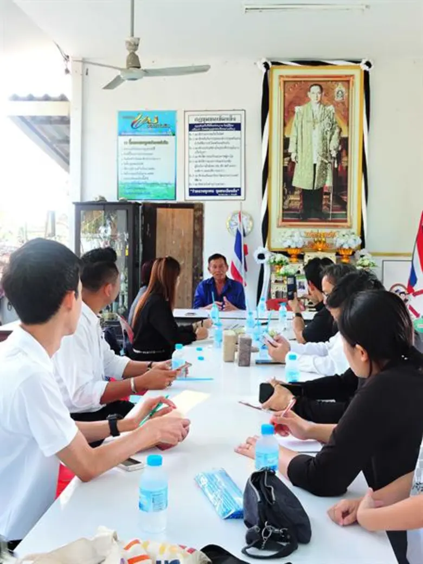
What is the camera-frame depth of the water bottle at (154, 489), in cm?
154.8
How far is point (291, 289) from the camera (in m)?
4.345
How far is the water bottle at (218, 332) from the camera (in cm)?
406.7
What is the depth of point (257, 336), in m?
4.068
